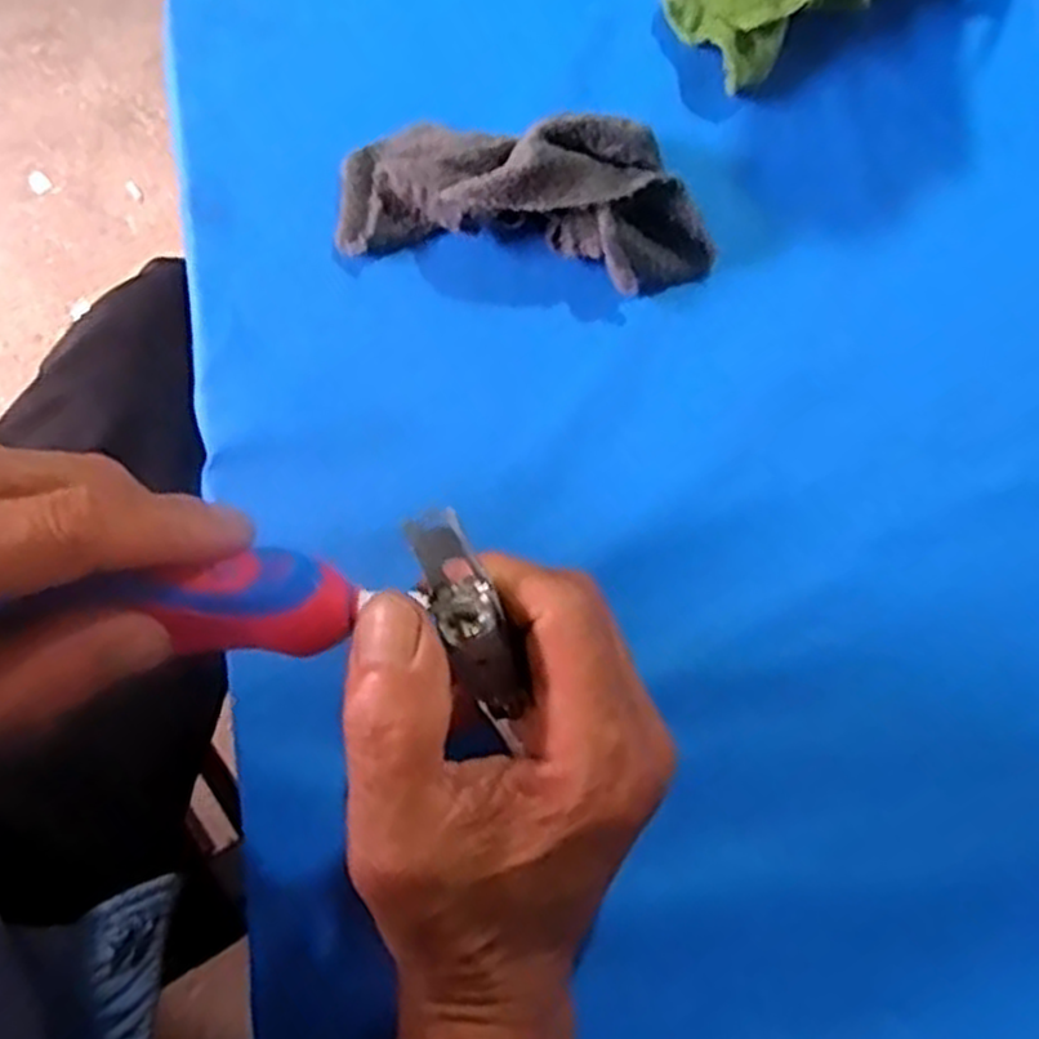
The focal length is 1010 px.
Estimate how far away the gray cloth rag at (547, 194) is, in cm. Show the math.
Endpoints: (340, 171), (702, 220)
Physical size ≈ 14.3 cm
Apparent size = √((702 − 340)² + (220 − 171)²) = 365 px
Depth = focal length × physical size / apparent size = 1010 × 14.3 / 365 = 39.6 cm
